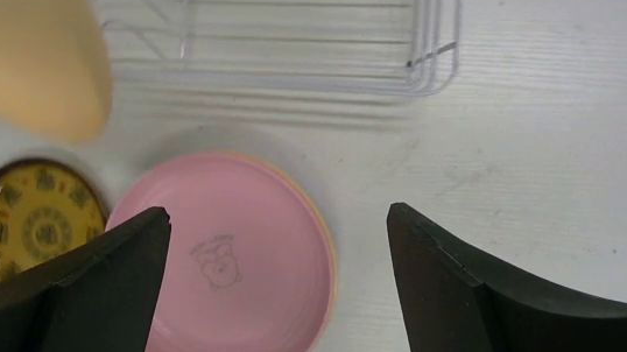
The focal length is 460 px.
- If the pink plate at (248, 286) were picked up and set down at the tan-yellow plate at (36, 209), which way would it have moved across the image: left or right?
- left
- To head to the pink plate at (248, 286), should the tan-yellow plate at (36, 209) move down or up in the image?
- down
